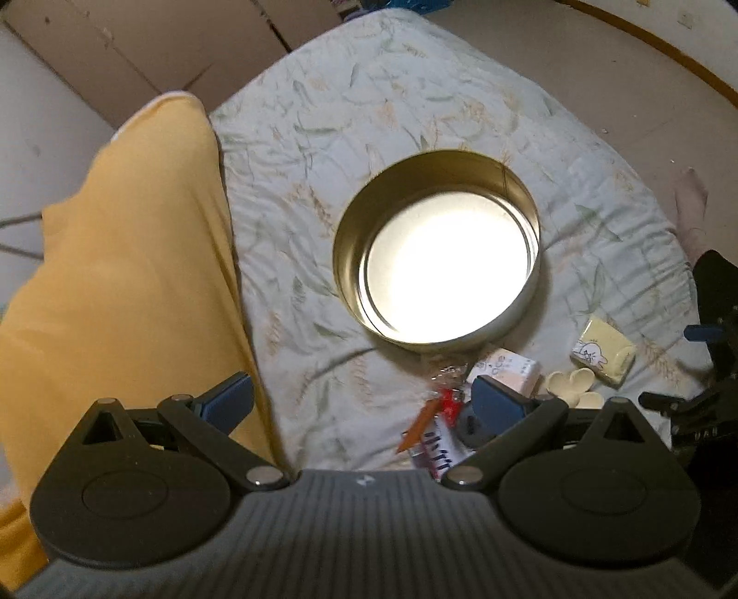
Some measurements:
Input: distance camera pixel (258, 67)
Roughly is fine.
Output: 167 cm.
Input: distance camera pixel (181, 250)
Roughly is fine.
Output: 51 cm.
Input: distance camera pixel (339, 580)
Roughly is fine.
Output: 4 cm.
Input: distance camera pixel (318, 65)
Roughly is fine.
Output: 77 cm.
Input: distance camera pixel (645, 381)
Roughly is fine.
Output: 31 cm.
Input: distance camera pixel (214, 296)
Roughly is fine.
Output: 50 cm.
